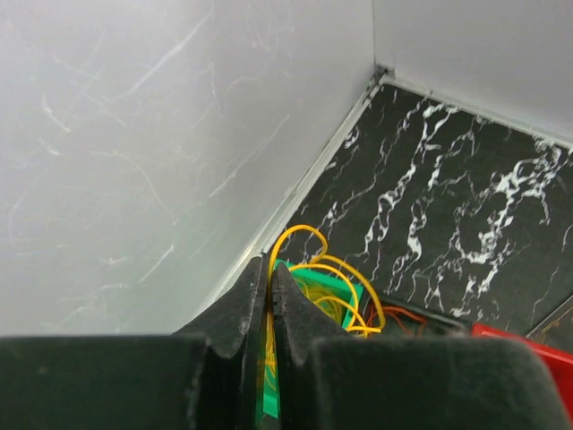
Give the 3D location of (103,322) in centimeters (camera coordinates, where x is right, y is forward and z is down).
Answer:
(-20.7, 42.8, 12.1)

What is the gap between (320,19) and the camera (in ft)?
1.586

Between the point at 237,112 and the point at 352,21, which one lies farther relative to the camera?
the point at 352,21

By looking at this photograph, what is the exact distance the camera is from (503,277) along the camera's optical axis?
19.76 inches

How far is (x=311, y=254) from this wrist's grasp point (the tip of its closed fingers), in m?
0.425

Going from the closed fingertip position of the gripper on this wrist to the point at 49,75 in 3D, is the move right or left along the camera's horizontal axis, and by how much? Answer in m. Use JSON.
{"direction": "left", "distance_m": 0.153}

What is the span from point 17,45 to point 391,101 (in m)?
0.536

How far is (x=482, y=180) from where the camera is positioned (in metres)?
0.556

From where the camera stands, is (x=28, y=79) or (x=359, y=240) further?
(x=359, y=240)

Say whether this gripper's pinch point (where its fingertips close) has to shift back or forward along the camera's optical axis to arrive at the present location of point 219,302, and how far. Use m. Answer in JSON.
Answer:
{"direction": "back", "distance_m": 0.053}

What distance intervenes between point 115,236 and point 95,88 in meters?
0.152

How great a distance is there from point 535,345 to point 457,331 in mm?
74

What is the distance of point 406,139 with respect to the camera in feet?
1.992

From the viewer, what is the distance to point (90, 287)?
1.261 ft

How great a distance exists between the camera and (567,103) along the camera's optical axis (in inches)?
20.75

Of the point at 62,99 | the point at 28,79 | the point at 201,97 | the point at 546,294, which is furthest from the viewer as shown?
the point at 546,294

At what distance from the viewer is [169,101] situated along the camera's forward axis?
0.351 metres

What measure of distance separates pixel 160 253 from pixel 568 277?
501 mm

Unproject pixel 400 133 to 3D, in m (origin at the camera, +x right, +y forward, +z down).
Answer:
(0.179, 0.613, -0.127)

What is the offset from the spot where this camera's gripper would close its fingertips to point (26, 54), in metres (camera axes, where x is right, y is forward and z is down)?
(-0.157, 0.087, -0.120)

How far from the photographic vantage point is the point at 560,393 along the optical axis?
412 millimetres

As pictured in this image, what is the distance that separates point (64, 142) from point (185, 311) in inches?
13.88

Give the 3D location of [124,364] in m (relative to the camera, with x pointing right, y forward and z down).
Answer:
(-0.013, 0.031, 0.012)

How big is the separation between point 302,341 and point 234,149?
1.359 feet

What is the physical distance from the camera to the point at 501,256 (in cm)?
51.2

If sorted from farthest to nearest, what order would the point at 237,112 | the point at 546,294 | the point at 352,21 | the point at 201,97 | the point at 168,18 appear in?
the point at 352,21 > the point at 546,294 > the point at 237,112 > the point at 201,97 > the point at 168,18

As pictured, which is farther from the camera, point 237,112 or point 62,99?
point 237,112
